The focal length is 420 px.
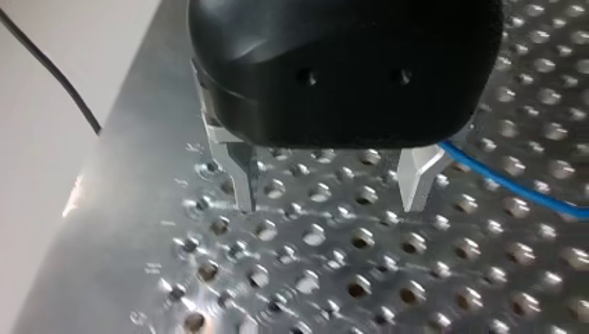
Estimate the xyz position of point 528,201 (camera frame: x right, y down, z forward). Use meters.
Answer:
(0.094, 0.009, 0.175)

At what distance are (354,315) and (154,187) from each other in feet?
0.343

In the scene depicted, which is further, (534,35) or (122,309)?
(534,35)

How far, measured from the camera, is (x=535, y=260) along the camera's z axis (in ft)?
0.536

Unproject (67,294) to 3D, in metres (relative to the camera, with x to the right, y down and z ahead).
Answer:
(-0.094, 0.046, 0.172)

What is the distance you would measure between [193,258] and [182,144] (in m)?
0.059

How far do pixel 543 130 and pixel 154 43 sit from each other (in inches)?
8.07

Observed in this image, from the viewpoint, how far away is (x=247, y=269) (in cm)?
17.1

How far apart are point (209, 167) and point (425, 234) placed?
0.329 feet

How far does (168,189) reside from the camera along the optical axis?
0.192 m

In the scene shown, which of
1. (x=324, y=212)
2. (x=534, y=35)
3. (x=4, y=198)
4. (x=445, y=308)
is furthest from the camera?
(x=4, y=198)

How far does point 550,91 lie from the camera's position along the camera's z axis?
0.200 metres

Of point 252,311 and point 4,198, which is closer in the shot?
point 252,311

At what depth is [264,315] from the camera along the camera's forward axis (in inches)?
6.34

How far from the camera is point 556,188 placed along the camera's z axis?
17.6 centimetres

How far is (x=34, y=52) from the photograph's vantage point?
9.35 inches

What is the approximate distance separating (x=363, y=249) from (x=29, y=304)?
0.137 meters

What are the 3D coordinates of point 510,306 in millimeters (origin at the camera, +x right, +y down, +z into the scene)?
(78, 47, 156)

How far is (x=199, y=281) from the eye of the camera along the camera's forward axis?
17.0 cm

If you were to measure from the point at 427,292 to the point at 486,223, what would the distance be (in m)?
0.039

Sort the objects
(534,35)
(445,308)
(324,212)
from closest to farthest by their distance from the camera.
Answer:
(445,308), (324,212), (534,35)

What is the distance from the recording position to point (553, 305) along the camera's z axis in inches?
6.11
